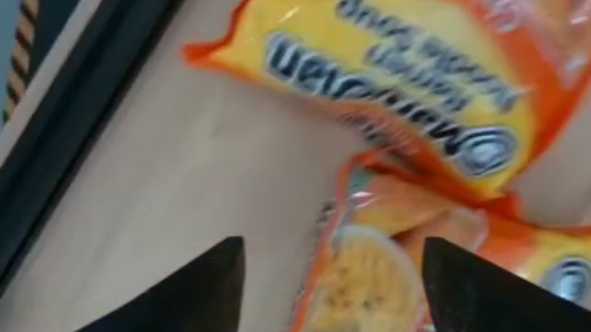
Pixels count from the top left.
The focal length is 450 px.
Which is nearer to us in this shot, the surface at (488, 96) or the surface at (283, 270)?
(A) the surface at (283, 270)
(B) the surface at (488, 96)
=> (B) the surface at (488, 96)
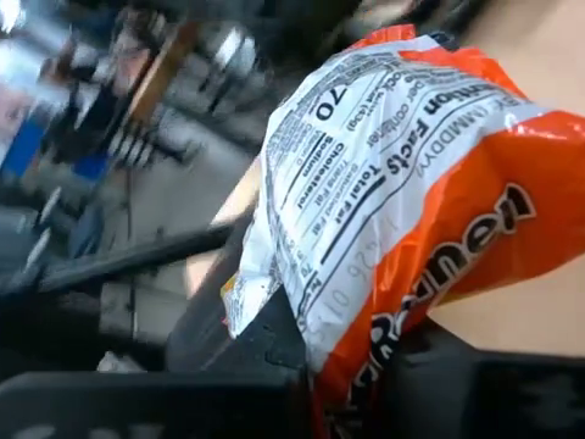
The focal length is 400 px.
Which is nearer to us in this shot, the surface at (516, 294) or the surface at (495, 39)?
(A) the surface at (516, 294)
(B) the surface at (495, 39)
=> (A) the surface at (516, 294)
